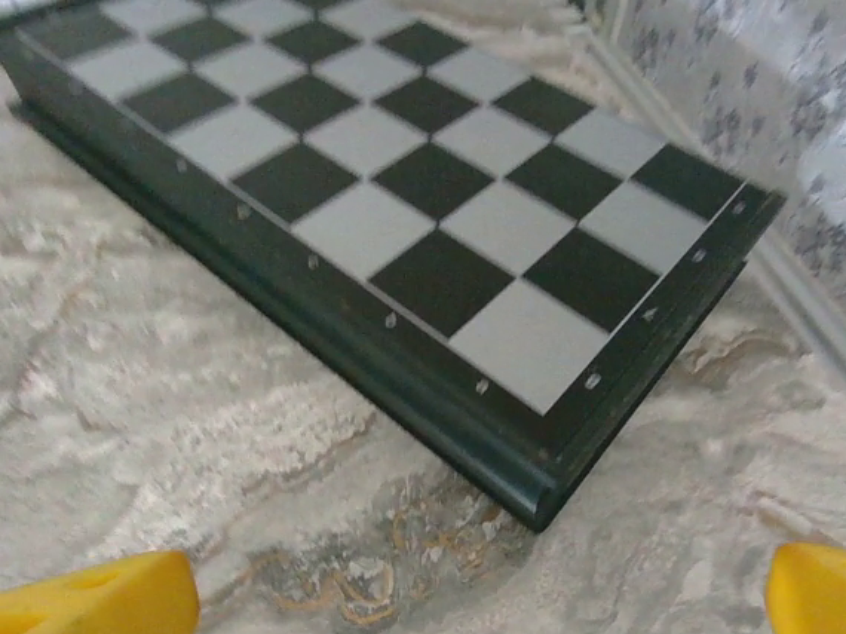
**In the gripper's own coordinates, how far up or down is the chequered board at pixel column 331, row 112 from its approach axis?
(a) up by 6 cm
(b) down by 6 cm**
(a)

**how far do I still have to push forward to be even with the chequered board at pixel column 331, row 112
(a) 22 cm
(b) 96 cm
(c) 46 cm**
(a)

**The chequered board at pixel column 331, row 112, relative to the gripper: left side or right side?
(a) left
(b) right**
(a)

